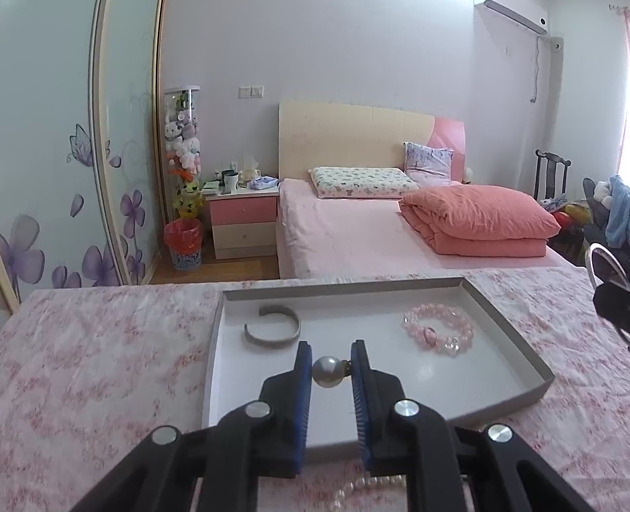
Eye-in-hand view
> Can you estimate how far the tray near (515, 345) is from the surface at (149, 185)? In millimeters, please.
I get 2125 mm.
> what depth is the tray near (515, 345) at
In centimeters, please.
Looks like 28.4 cm.
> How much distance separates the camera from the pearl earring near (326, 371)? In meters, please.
Depth: 0.115 m.
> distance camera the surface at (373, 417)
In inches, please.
Somewhere near 2.9 in.
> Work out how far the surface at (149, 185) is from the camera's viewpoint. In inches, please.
Roughly 71.6 in.
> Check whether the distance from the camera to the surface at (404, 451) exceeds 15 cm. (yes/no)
no
